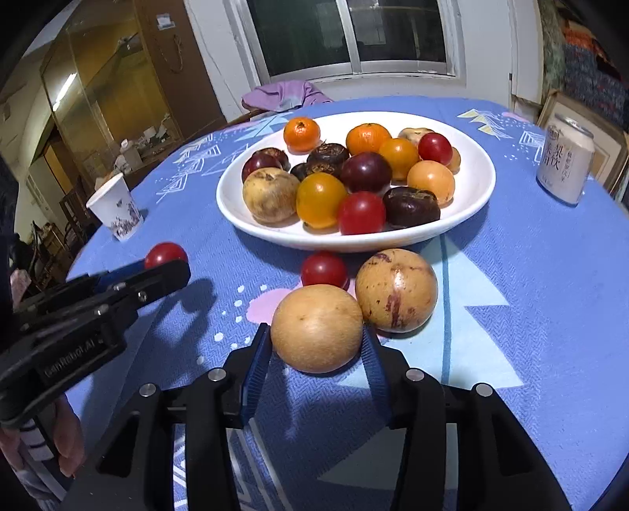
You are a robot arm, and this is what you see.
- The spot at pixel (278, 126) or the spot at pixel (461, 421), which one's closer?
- The spot at pixel (461, 421) is closer.
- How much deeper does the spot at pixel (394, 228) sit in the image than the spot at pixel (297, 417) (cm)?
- Close to 4.4 cm.
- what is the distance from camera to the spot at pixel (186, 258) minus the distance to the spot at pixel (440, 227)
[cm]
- The spot at pixel (186, 258) is farther by 2.2 cm.
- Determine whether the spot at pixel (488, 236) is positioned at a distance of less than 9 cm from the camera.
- no
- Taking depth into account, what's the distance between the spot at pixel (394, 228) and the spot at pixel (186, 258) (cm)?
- Estimated: 13.4 cm.
